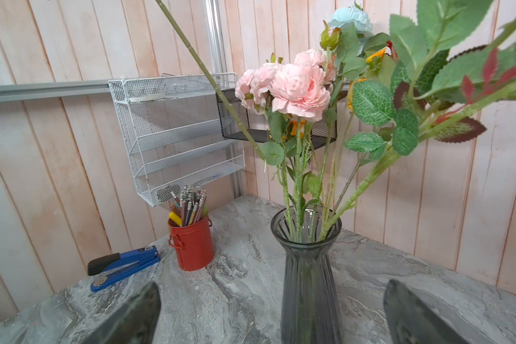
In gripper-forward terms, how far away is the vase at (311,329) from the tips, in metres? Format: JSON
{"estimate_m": 0.138}
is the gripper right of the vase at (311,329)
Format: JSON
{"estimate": false}
